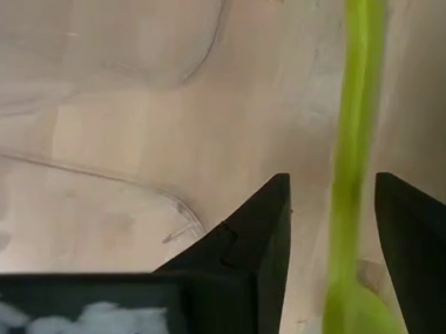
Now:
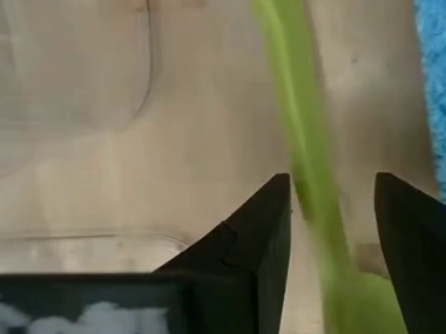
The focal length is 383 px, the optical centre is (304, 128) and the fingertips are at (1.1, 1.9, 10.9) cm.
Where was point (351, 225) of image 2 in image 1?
[362, 227]
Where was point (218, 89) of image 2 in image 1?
[270, 81]
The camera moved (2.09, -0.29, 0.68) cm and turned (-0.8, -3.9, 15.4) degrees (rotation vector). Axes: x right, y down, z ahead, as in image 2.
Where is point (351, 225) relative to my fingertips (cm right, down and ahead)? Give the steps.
Match in image 1: (362, 227)
Lens distortion: small
With the camera's turn undone = (362, 227) rotated by (0.8, 3.9, -15.4) degrees = (412, 200)
Shift in x = 412 - 351 = 61 px
Pixels from centre = 412 - 304 = 108 px
Depth = (focal length * move right - pixels from centre * move ahead) / shift = (383 * 2.09 - 108 * 0.68) / 61 = (800.47 - 73.44) / 61 = 727.03 / 61 = 11.9 cm
Right of the camera = (x - centre x) * depth / focal length = (351 - 304) * 11.9 / 383 = 1.5 cm
Down from the camera = (y - centre y) * depth / focal length = (225 - 128) * 11.9 / 383 = 3.0 cm
From the fingertips = (right, down, depth) - fingertips = (1.5, 3.0, 11.9) - (1.1, 1.9, 10.9) = (0.4, 1.1, 1.0) cm
Between the fingers? maybe
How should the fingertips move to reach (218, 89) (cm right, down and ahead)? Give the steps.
Match in image 1: (270, 81)
Lens distortion: small
With the camera's turn undone = (270, 81) rotated by (0.8, 3.9, -15.4) degrees = (284, 83)
Shift in x = 284 - 218 = 66 px
Pixels from centre = 284 - 304 = -20 px
Depth = (focal length * move right - pixels from centre * move ahead) / shift = (383 * 2.09 - (-20) * 0.68) / 66 = (800.47 - (-13.6)) / 66 = 814.07 / 66 = 12.3 cm
Right of the camera = (x - centre x) * depth / focal length = (218 - 304) * 12.3 / 383 = -2.8 cm
Down from the camera = (y - centre y) * depth / focal length = (89 - 128) * 12.3 / 383 = -1.3 cm
From the fingertips = (right, down, depth) - fingertips = (-2.8, -1.3, 12.3) - (1.1, 1.9, 10.9) = (-3.9, -3.2, 1.4) cm
Between the fingers? no
